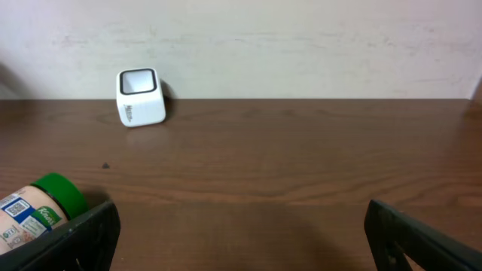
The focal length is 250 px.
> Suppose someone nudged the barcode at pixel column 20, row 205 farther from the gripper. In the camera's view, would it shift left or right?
left
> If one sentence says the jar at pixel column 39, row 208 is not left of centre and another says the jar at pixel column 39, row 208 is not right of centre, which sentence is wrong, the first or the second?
the first
